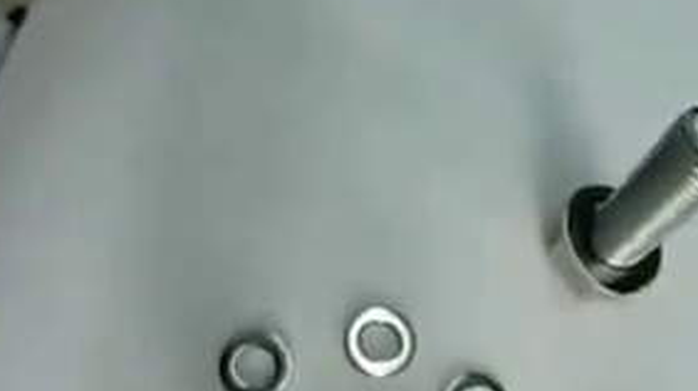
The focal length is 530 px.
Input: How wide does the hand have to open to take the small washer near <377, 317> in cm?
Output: 1.8 cm
